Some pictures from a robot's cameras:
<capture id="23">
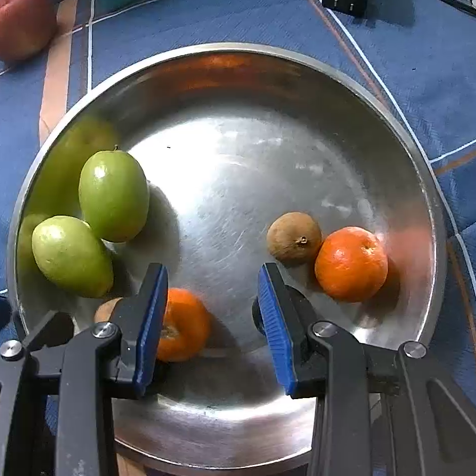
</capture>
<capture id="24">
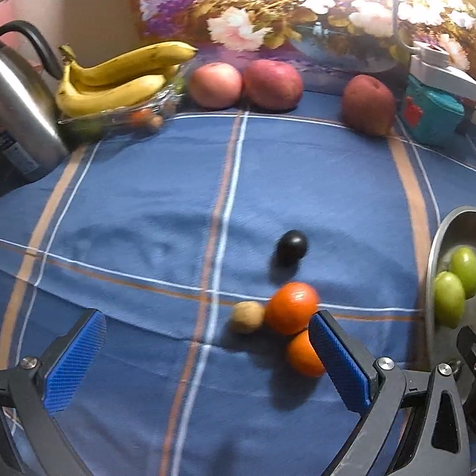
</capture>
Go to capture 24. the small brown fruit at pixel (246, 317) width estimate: 0.023 m.
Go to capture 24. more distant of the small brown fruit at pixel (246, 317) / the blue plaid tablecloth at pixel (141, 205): The blue plaid tablecloth.
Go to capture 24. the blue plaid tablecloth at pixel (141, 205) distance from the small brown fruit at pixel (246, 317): 0.151 m.
